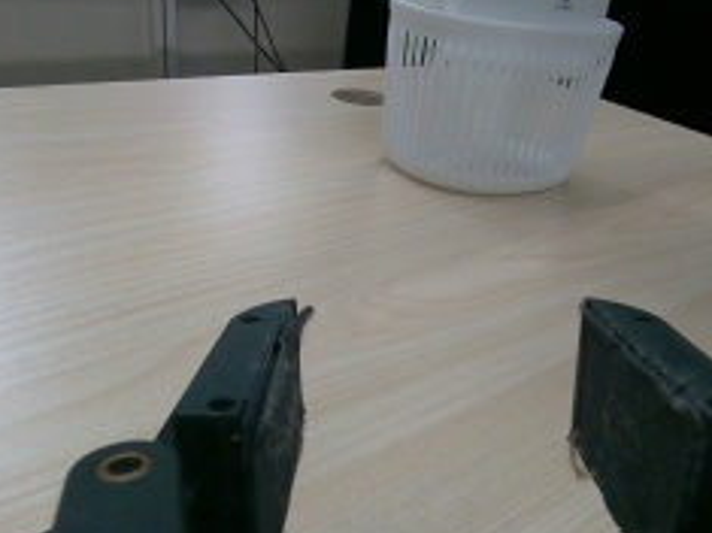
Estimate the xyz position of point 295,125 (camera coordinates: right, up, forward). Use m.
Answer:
(-0.041, 0.097, 0.465)

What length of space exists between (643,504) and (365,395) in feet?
0.470

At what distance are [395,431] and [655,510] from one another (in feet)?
0.434

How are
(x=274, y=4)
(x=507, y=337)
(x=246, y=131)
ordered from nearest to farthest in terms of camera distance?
(x=507, y=337)
(x=246, y=131)
(x=274, y=4)

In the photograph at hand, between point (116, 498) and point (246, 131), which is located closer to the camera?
point (116, 498)

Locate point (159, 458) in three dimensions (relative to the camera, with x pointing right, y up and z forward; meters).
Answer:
(-0.020, -0.020, 0.067)

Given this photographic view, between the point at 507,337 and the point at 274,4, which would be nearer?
the point at 507,337

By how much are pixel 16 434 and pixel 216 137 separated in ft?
0.877

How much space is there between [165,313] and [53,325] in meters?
0.038

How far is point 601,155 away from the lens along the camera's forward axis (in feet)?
1.592

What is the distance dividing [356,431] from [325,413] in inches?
0.48

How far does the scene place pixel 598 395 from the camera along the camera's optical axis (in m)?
0.095

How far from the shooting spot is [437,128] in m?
0.368

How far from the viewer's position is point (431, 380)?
0.229 meters

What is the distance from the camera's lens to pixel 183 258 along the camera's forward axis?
0.287 metres

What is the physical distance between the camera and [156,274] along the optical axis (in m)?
0.273

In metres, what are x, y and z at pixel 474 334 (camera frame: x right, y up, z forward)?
(0.047, -0.027, 0.257)

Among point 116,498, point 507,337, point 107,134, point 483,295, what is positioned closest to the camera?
point 116,498

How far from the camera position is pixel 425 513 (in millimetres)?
177

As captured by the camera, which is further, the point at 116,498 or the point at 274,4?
the point at 274,4

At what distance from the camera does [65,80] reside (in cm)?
153.8

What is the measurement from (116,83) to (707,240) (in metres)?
0.418

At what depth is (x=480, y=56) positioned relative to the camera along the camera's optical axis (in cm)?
34.4
